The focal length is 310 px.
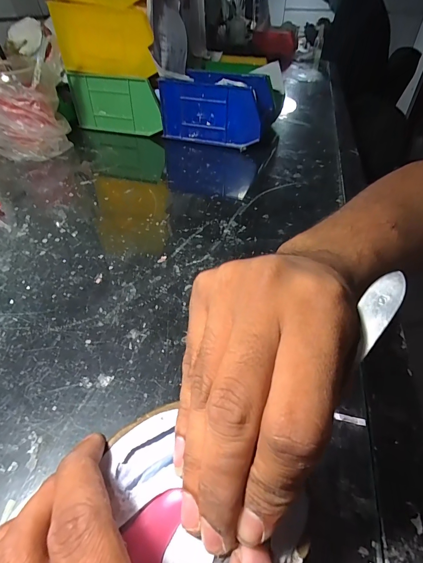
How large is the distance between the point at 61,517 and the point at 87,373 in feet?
0.346

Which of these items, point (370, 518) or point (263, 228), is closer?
point (370, 518)

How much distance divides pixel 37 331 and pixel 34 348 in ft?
0.047

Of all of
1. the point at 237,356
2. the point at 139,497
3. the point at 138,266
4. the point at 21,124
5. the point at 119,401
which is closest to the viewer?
the point at 237,356

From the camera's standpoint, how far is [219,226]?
0.331 meters

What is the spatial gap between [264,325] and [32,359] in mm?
172

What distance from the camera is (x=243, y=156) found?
1.605ft

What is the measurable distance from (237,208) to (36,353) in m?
0.250

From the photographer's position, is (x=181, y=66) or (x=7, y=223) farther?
(x=181, y=66)

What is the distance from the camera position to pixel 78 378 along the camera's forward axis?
7.75 inches

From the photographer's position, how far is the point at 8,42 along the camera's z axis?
507 mm

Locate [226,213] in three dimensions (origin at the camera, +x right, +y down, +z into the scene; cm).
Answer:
(1.7, -7.7, 35.2)

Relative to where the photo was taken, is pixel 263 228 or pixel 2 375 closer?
pixel 2 375

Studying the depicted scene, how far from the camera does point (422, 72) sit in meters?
1.519

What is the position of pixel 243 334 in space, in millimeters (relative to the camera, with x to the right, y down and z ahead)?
(11, 19, 111)

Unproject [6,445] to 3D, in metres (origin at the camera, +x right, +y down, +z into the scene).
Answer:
(-0.111, 0.089, 0.168)

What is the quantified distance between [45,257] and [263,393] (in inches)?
10.21

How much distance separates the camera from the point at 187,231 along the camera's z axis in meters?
0.324

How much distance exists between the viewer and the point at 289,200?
375mm

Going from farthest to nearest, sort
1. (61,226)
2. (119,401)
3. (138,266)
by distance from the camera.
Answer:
1. (61,226)
2. (138,266)
3. (119,401)

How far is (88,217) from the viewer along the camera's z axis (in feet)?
1.123

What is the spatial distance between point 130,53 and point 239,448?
57.8 centimetres

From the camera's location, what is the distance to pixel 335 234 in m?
0.201
